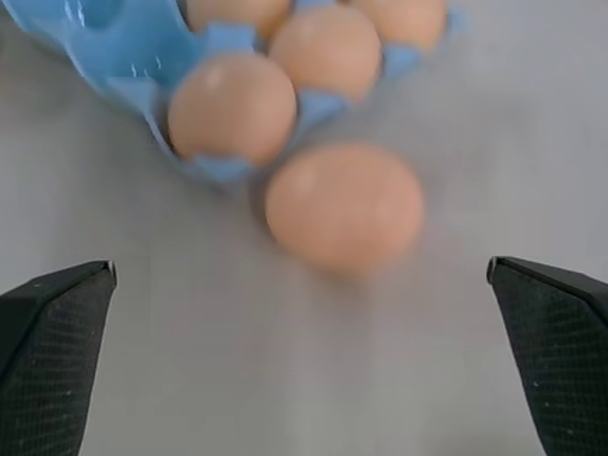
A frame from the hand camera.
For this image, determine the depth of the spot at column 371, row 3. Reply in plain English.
The spot at column 371, row 3 is at a depth of 0.246 m.
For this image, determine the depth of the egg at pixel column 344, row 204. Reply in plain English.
The egg at pixel column 344, row 204 is at a depth of 0.187 m.
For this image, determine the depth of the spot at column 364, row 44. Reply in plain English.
The spot at column 364, row 44 is at a depth of 0.221 m.
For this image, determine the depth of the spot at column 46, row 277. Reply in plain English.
The spot at column 46, row 277 is at a depth of 0.085 m.
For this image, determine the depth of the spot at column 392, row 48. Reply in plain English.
The spot at column 392, row 48 is at a depth of 0.238 m.
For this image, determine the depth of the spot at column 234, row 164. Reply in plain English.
The spot at column 234, row 164 is at a depth of 0.187 m.
